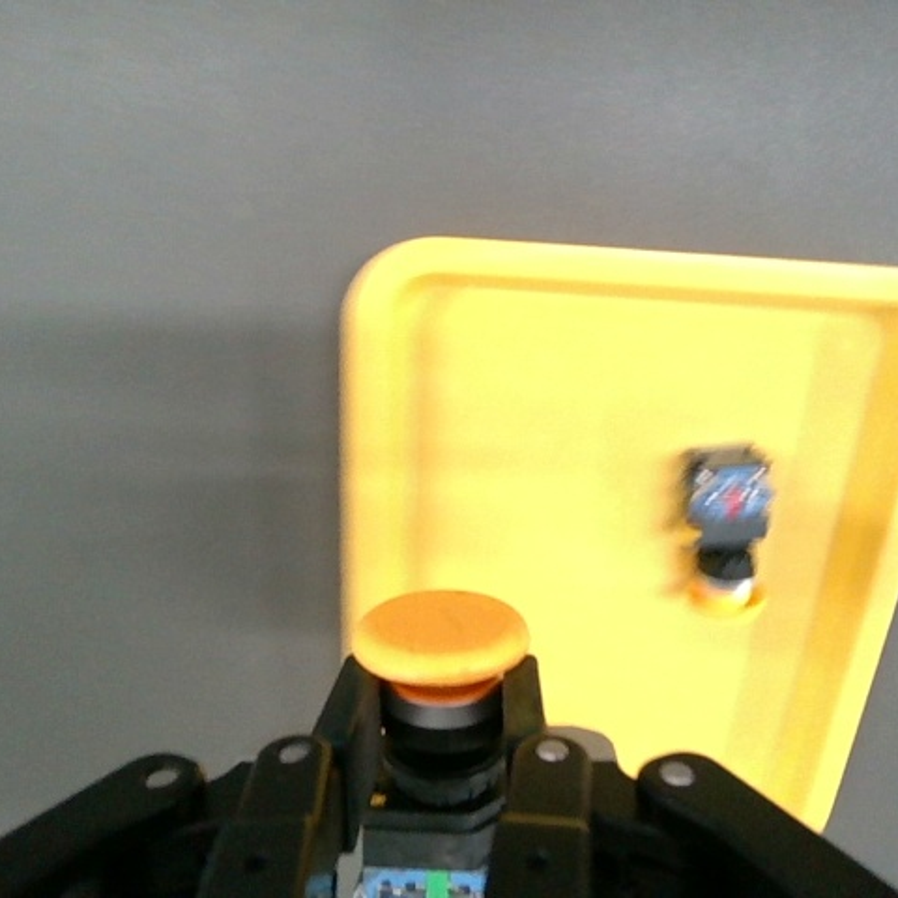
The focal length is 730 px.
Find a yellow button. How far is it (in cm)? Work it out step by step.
Pixel: (440, 646)
Endpoints: (354, 632), (529, 648)
Size in pixels = √((529 − 354)² + (648 − 632)²) = 176 px
Actual size ≈ 3.7 cm
Depth = focal length × actual size ÷ size in pixels = 730 × 3.7 ÷ 176 = 15.3 cm
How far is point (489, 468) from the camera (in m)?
0.353
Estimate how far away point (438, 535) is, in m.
0.366
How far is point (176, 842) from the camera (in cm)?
10.5
